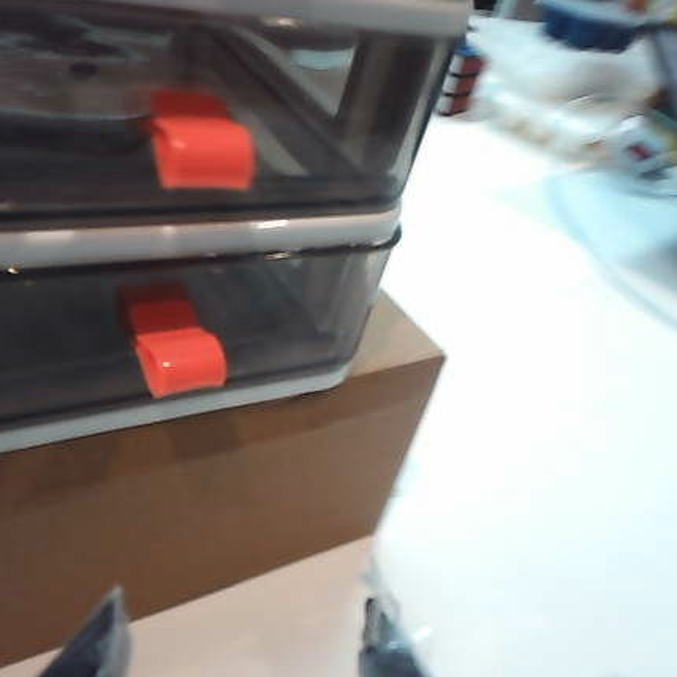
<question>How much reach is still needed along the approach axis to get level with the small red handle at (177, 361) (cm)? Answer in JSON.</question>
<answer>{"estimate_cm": 6.7}</answer>
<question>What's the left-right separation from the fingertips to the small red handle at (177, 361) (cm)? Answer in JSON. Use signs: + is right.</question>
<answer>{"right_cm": -2.1}</answer>
